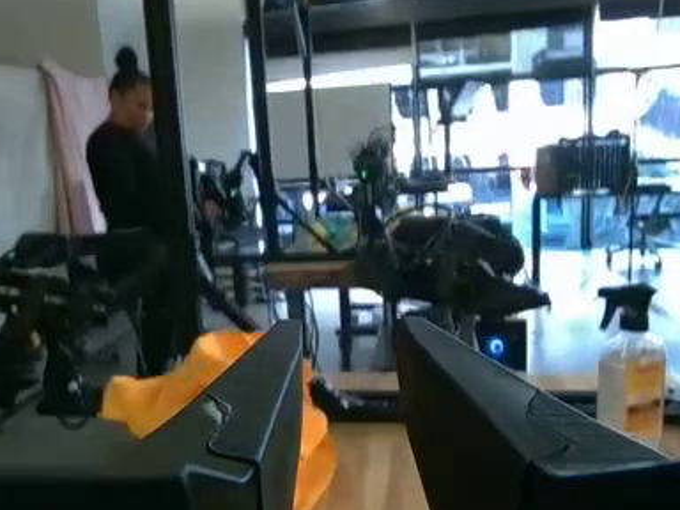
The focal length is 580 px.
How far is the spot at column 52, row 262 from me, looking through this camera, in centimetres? approximately 88.3 centimetres
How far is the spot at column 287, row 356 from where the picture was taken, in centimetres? approximately 8.6 centimetres
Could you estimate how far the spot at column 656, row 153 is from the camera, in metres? approximately 4.658 metres
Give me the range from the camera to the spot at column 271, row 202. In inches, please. approximately 94.2 inches
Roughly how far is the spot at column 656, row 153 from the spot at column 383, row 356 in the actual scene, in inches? approximately 118.7 inches
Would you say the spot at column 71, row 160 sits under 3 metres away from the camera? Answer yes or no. no
